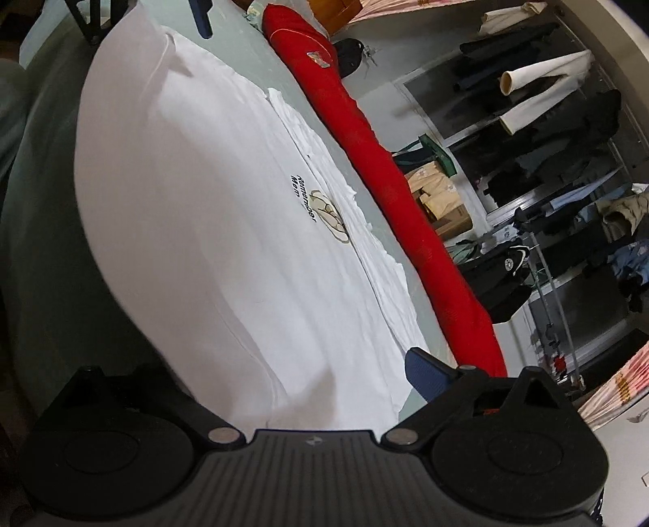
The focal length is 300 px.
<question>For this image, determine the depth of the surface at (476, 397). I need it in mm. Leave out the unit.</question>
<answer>70</answer>
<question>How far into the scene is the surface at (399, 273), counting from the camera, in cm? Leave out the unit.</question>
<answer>52.5</answer>
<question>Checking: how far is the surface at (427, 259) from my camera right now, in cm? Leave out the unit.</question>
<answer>78.9</answer>
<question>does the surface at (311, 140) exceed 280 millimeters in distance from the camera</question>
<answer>yes</answer>
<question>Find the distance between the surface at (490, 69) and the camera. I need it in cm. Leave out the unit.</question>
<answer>140.2</answer>
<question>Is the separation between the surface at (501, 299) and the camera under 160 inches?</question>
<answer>yes</answer>
